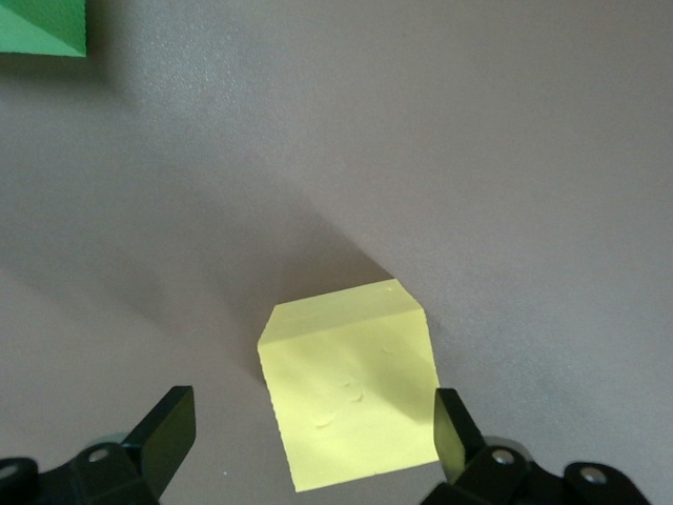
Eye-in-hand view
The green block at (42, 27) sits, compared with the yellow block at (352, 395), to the left in the photo.
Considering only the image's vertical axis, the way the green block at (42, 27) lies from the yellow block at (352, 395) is up.
